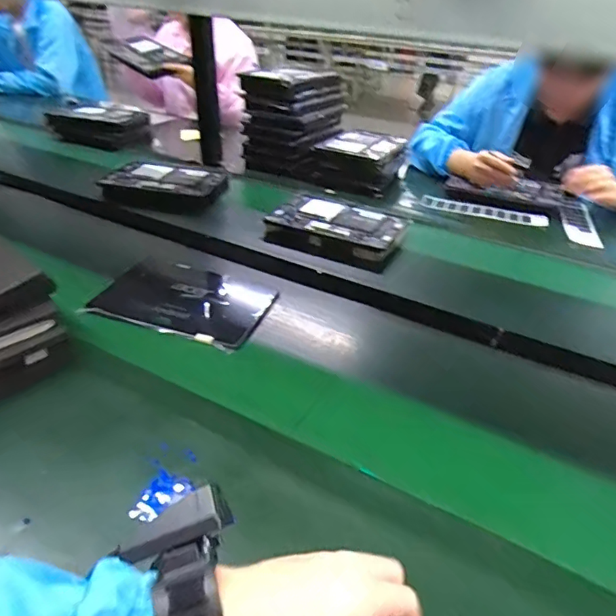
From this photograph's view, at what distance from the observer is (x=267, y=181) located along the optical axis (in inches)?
48.08

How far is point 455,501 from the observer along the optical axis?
1.892ft

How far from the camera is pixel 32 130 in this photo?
1.675 meters

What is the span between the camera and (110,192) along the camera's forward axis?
1141mm

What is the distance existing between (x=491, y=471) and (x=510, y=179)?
78.0 cm

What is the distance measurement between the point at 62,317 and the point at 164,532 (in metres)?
0.399

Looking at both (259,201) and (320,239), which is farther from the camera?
(259,201)

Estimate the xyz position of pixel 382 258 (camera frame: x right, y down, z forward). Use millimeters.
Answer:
(139, -91, 931)

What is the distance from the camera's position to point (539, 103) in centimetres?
120.6

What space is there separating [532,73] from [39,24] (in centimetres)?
151.7

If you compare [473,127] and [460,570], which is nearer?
[460,570]

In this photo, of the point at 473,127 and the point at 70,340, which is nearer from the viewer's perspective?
the point at 70,340

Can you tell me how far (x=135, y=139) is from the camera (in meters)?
1.554

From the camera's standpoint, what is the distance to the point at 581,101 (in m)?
1.197

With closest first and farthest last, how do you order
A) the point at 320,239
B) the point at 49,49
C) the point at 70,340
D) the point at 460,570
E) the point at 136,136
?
the point at 460,570, the point at 70,340, the point at 320,239, the point at 136,136, the point at 49,49

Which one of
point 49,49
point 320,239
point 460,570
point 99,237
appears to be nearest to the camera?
point 460,570

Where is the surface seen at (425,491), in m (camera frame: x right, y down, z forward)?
(0.135, 0.211, 0.579)

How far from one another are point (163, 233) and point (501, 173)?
77.2 centimetres

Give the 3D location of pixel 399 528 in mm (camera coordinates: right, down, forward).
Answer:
(87, 208, 476)

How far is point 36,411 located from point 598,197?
1096mm

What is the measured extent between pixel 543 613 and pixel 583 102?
117.1 cm

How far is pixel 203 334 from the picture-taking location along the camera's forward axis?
2.329 feet

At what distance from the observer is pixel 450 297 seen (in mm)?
880
